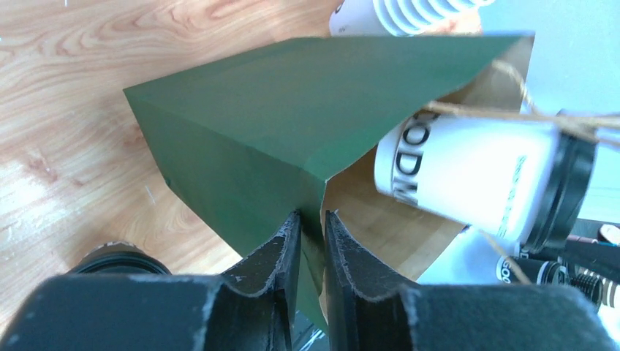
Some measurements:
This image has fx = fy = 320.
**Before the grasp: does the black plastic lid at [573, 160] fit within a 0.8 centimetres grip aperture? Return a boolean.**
false

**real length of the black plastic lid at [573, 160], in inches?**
2.4 inches

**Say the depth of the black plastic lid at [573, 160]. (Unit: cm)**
16.1 centimetres

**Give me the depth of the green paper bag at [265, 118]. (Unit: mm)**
178 millimetres

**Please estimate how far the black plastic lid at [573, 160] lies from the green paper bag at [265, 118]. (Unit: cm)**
16.4 centimetres

